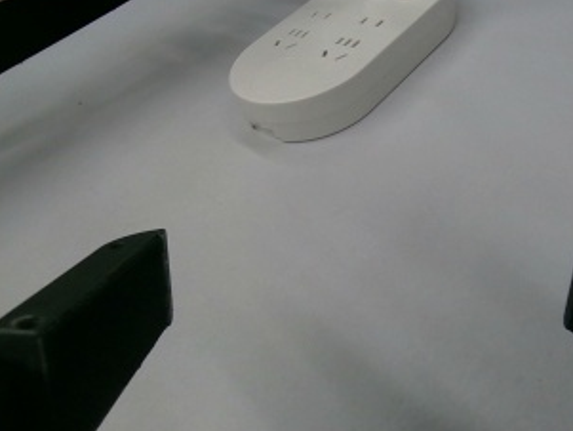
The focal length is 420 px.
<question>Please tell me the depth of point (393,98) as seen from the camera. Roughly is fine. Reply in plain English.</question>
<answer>In camera coordinates, point (393,98) has a depth of 25 cm.</answer>
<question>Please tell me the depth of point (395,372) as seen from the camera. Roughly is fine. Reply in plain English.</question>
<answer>In camera coordinates, point (395,372) has a depth of 15 cm.</answer>
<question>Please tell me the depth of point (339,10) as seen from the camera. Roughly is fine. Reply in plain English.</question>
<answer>In camera coordinates, point (339,10) has a depth of 28 cm.</answer>
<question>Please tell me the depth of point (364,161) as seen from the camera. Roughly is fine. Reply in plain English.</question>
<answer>In camera coordinates, point (364,161) has a depth of 22 cm.</answer>
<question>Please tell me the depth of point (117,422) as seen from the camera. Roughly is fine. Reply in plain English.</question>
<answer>In camera coordinates, point (117,422) has a depth of 18 cm.</answer>
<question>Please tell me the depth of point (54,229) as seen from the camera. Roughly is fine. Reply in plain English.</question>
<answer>In camera coordinates, point (54,229) has a depth of 28 cm.</answer>
